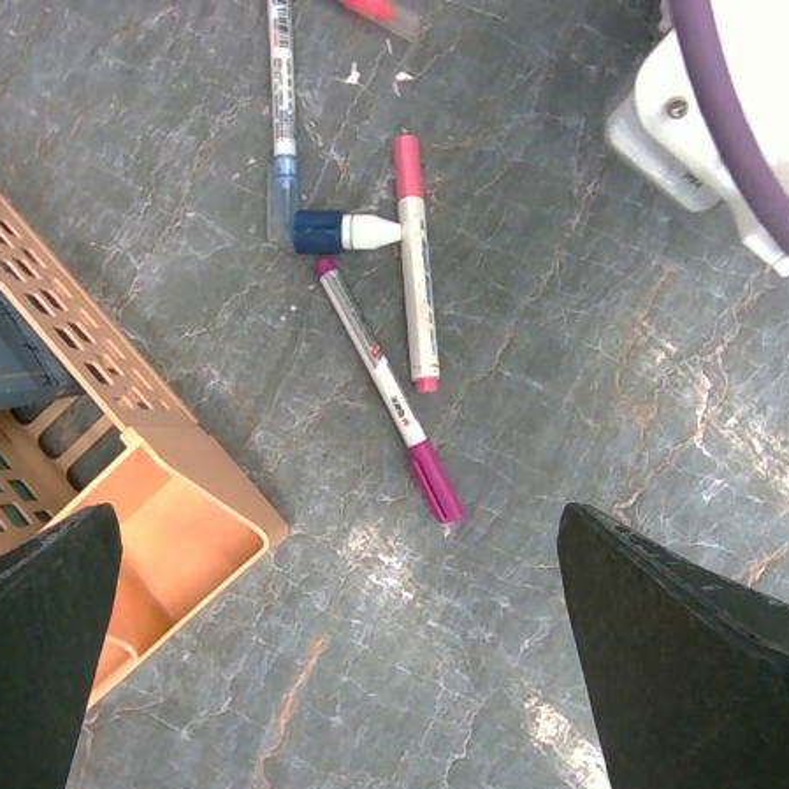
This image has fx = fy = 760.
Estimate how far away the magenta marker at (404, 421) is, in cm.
36.3
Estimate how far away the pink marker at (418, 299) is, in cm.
36.2
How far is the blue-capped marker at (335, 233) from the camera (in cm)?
36.2
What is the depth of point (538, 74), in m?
0.362
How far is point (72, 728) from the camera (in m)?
0.123
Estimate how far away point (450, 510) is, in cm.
35.5
